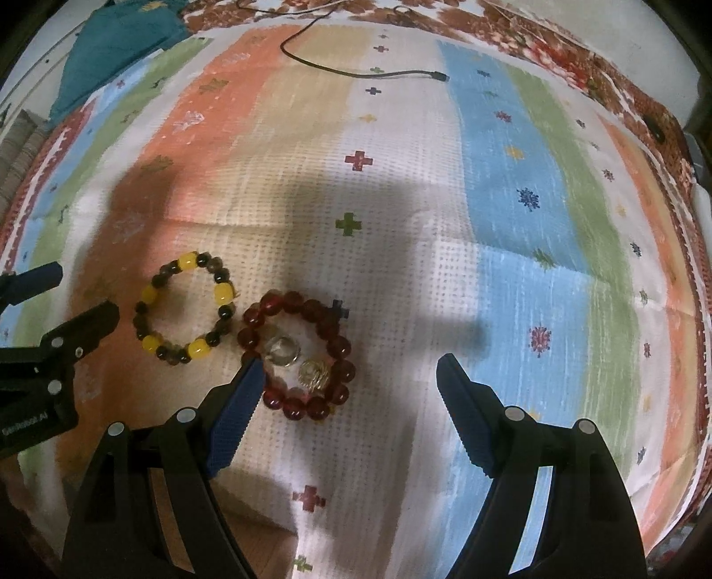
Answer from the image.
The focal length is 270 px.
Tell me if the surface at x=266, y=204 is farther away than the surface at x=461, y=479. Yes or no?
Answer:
Yes
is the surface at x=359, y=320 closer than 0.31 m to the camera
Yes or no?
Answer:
Yes
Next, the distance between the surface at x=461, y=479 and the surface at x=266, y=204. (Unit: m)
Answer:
0.220 m
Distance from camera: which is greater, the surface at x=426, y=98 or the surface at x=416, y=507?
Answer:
The surface at x=426, y=98
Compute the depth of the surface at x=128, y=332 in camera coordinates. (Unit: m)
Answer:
0.145 m
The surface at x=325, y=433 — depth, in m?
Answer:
0.138 m
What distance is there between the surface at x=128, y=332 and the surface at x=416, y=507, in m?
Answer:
0.224 m
